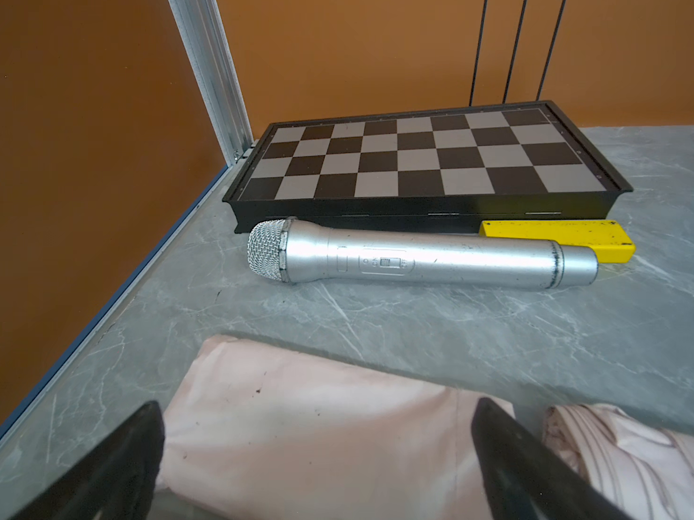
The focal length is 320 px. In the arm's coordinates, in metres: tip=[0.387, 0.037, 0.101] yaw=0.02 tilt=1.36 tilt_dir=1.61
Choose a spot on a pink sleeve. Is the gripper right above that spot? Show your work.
Pink sleeve: pixel (317, 430)
Where the gripper would land: (338, 488)
Offset right in the image: about -0.010 m
Offset up in the image: about 0.025 m
Image right, in the arm's axes = (cos(yaw), sin(yaw)) = (cos(0.02), sin(0.02)) = (1.000, 0.020)
Image up, in the arm's axes = (-sin(yaw), cos(yaw)) = (-0.020, 1.000)
Move = offset right * image right + offset up * image up = -0.010 * (1.000, 0.020) + 0.025 * (-0.020, 1.000) = (-0.011, 0.025) m
Target = tip + move = (0.387, 0.037) + (-0.011, 0.025) = (0.376, 0.062) m
Distance to move = sqrt((-0.011)^2 + 0.025^2) = 0.027 m
Lined up (within 0.02 m)? 0.027 >= 0.02, so no
